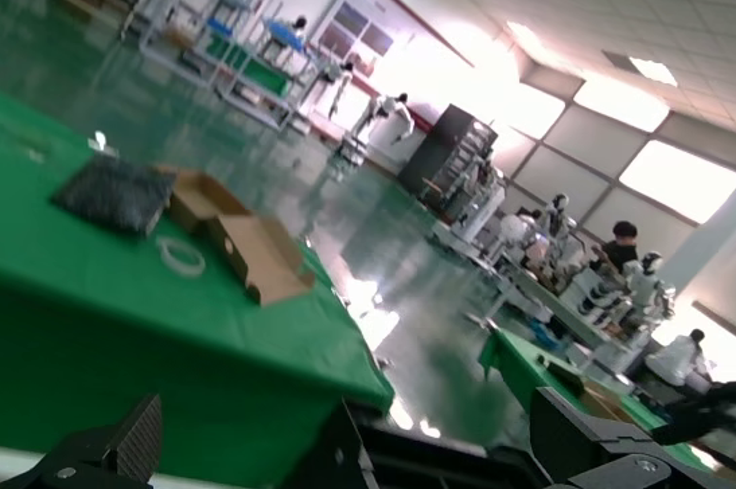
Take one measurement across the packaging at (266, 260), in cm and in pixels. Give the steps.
True size ≈ 21.4 cm
Endpoints: (237, 216), (291, 297)
Size in the image = √((291 - 237)² + (297 - 216)²) = 97 px
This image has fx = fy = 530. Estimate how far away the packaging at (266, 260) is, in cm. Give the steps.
Depth = focal length × true size / size in the image = 530 × 21.4 / 97 = 116.9 cm
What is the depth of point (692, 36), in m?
5.63
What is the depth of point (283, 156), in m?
6.41
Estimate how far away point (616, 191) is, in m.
7.85
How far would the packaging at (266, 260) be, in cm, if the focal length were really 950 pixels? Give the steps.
Depth = focal length × true size / size in the image = 950 × 21.4 / 97 = 209.6 cm
